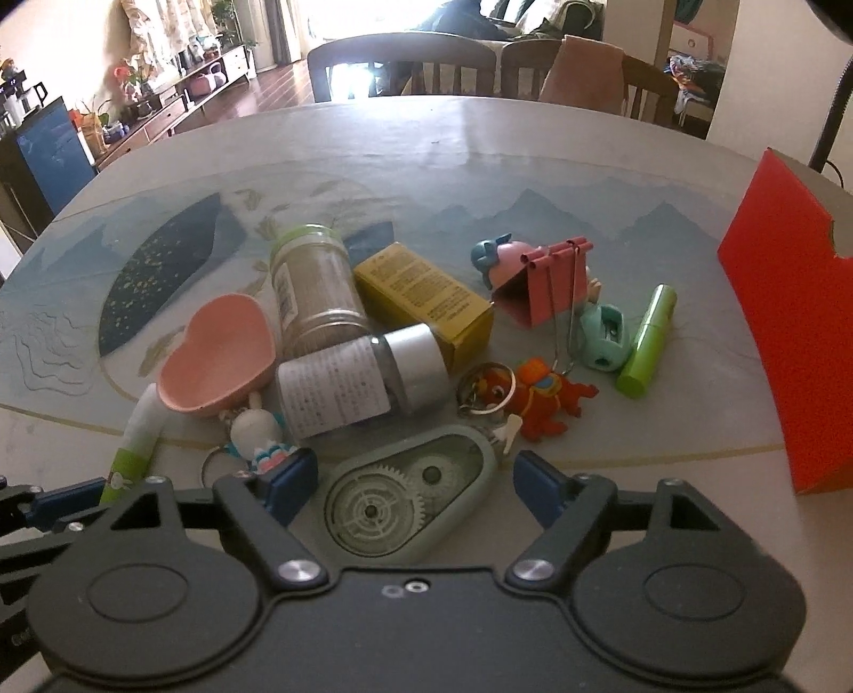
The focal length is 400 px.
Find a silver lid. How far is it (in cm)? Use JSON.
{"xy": [416, 352], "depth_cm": 15.9}
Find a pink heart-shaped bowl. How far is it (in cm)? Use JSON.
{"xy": [223, 359], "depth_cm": 19.0}
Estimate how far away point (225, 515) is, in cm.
7.2
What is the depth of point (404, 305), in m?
0.185
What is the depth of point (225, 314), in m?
0.200
